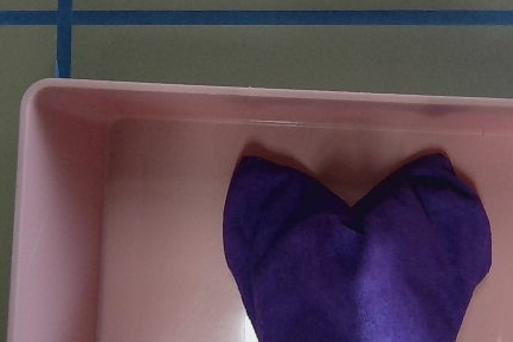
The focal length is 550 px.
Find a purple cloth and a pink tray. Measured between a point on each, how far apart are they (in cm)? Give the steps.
Purple cloth: pixel (357, 291), depth ~ 28.0 cm
Pink tray: pixel (128, 330), depth ~ 36.6 cm
Difference in the image plane ~ 14.9 cm
Depth difference = 36.6 - 28.0 = 8.6 cm
Distance = sqrt(difference in the image plane**2 + depth difference**2) = sqrt(14.9**2 + 8.6**2) = 17.2 cm
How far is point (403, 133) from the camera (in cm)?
36.8
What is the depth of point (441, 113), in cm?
30.3
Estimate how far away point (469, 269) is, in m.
0.336
